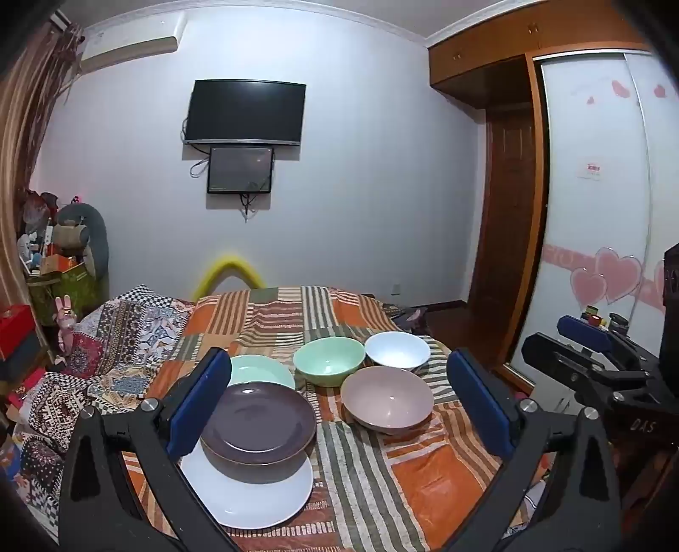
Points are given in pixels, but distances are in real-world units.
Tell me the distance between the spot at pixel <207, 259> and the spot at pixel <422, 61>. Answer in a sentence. A straight line from the spot at pixel <207, 259> to the spot at pixel <422, 61> would be 7.7 feet long.
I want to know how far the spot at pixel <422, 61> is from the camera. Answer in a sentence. The range from the camera to the spot at pixel <422, 61> is 5.3 feet.
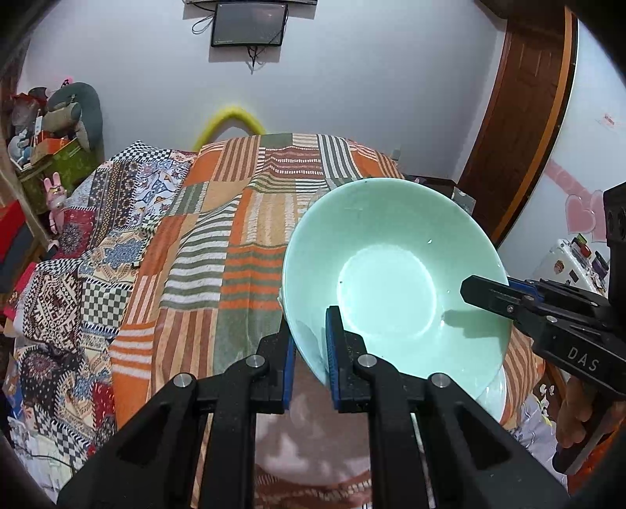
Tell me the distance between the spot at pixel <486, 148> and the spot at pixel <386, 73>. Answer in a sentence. A straight line from the spot at pixel <486, 148> to the spot at pixel <386, 73> would be 3.9 feet long.
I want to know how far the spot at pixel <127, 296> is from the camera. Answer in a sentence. The range from the camera to the spot at pixel <127, 296> is 1.4 feet.
